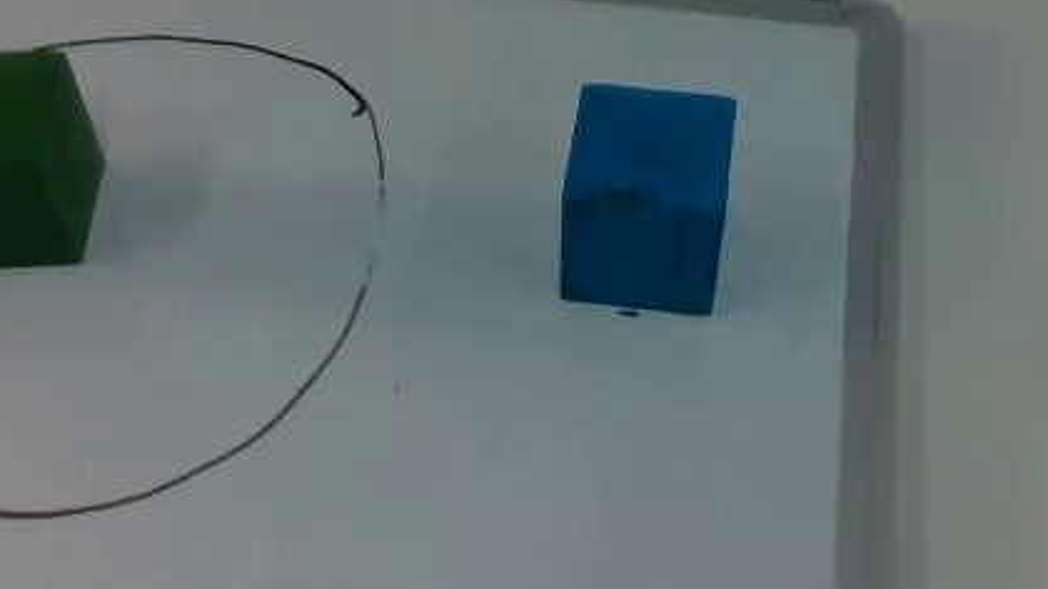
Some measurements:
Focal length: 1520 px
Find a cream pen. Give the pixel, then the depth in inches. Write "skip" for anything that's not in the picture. skip
How long is the blue cube, measured along its longest visible side? Write "skip" for anything that's not in the picture. I'd put the blue cube at 2.8 inches.
